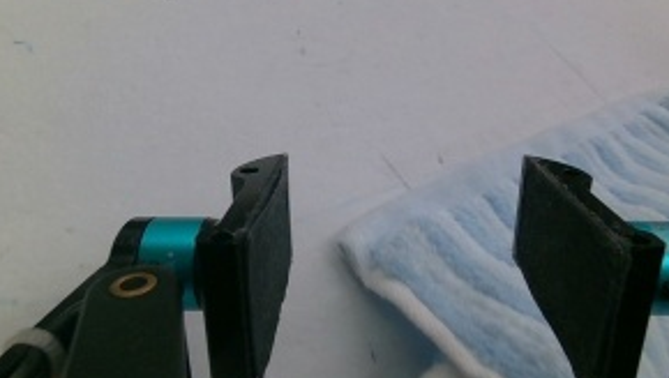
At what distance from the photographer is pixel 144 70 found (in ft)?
0.57

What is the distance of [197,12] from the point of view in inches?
7.87

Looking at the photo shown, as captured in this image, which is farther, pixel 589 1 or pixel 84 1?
pixel 589 1

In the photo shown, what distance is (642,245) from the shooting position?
68 mm

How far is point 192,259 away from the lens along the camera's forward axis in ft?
0.26

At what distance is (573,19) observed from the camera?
30.0 centimetres

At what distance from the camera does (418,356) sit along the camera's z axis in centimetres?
14.0

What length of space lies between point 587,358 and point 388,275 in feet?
0.24

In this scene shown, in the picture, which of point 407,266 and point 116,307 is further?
point 407,266

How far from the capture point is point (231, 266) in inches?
2.89

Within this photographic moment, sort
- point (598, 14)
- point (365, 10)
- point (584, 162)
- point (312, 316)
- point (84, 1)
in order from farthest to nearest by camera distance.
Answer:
point (598, 14), point (365, 10), point (584, 162), point (84, 1), point (312, 316)

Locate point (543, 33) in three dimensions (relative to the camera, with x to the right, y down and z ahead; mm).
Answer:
(119, -89, 277)

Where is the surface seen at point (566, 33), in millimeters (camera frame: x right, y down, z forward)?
(137, -92, 286)

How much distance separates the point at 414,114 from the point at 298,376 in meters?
0.12

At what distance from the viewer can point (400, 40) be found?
23.0 centimetres

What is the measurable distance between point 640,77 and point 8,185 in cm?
31.0

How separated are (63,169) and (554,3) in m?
0.29

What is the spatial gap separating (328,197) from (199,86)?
61 mm

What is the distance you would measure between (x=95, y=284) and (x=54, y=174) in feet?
0.29

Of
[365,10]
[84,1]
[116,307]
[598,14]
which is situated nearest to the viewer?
[116,307]

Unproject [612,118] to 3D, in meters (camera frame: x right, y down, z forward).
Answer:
(0.140, -0.035, 0.243)

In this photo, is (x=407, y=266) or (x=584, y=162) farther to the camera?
(x=584, y=162)

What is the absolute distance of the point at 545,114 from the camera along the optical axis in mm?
230
